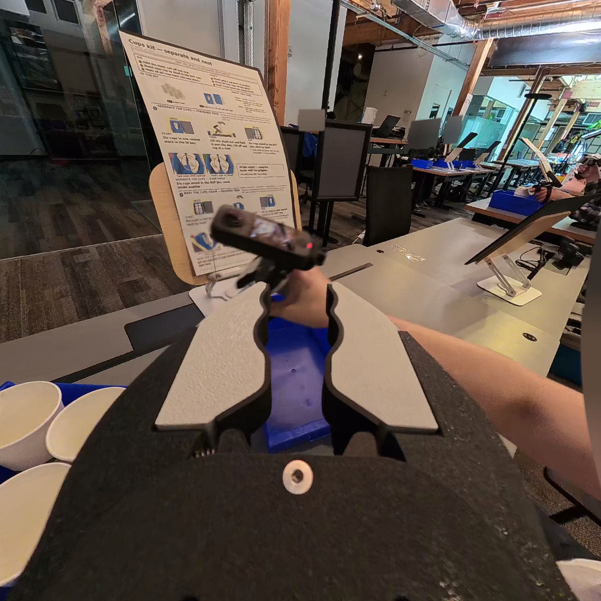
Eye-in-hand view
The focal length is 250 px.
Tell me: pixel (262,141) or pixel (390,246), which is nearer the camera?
Pixel (262,141), it seems.
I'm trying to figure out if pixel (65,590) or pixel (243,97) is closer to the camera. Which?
That would be pixel (65,590).
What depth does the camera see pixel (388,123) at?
Around 2.653 m.
